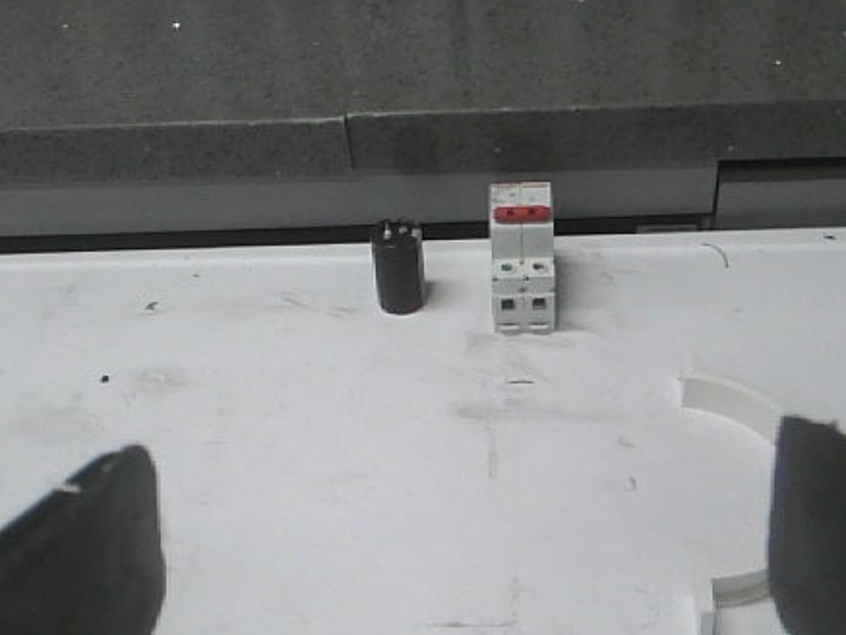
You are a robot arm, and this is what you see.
The side-to-side move that centers the gripper on the breaker is 32 millimetres right.
The forward distance from the fingertips along the gripper's pointing direction to the breaker is 395 millimetres.
